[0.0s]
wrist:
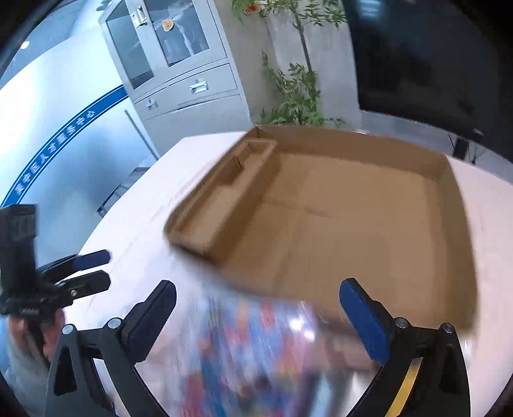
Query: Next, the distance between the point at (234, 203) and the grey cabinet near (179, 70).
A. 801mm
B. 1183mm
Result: A. 801mm
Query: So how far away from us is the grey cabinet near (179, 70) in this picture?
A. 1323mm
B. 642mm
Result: B. 642mm
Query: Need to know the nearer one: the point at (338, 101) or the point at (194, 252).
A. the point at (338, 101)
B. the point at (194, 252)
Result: B. the point at (194, 252)
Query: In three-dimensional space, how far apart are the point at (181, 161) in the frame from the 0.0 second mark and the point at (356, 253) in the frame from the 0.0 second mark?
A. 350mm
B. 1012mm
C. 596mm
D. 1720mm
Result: C. 596mm
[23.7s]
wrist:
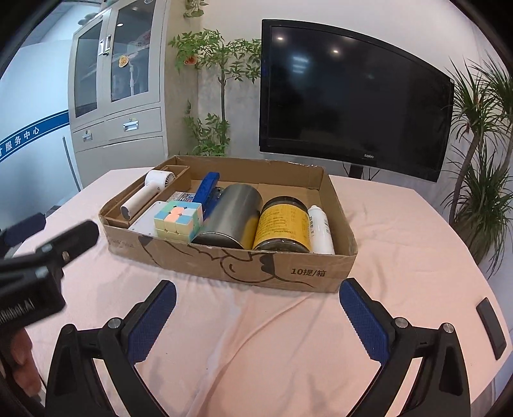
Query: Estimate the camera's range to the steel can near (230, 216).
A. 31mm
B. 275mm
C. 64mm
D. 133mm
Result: B. 275mm
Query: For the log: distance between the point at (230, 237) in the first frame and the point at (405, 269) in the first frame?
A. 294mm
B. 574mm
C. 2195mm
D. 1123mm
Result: A. 294mm
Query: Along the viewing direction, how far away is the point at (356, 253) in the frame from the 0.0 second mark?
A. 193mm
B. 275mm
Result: B. 275mm
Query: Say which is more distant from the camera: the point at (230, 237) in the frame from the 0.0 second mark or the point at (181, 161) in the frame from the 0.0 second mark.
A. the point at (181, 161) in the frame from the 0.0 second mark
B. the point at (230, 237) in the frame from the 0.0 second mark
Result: A. the point at (181, 161) in the frame from the 0.0 second mark
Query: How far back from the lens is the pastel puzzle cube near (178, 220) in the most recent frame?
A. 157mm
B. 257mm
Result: B. 257mm
